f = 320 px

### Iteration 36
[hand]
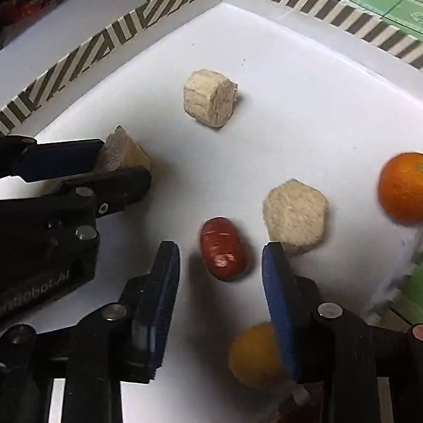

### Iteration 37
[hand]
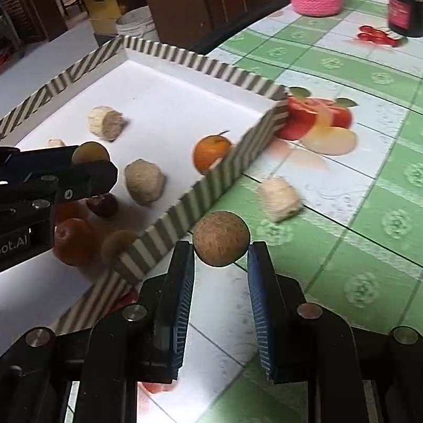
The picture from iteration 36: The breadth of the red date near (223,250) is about 20mm.
